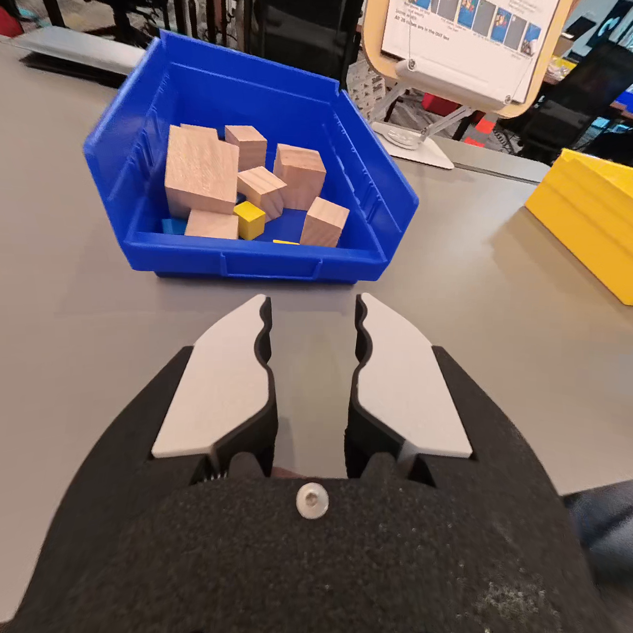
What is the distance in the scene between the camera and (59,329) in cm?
18.2

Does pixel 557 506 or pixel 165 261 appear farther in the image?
pixel 165 261

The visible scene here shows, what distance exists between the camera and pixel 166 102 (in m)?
0.282

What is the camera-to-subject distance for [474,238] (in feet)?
1.339

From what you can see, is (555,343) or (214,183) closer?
(214,183)

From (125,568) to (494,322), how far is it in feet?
1.147

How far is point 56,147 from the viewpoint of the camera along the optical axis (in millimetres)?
292

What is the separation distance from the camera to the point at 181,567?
41mm

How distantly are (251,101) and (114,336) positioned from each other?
34.7 cm

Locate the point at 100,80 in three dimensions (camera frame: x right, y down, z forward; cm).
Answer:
(-32.5, -35.4, 39.8)

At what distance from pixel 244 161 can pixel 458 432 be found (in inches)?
15.00

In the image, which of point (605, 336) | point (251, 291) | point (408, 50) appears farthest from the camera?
point (408, 50)

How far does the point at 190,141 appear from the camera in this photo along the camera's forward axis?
0.205 meters

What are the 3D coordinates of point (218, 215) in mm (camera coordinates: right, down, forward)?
(-85, -87, 228)

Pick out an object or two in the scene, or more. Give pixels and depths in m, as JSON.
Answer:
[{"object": "blue box", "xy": [239, 263], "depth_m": 0.207}, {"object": "tabletop", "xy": [479, 274], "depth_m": 0.354}]

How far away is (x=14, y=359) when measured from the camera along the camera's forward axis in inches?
6.50

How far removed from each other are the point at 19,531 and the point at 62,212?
24.5 cm

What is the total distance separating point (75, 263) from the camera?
0.215m
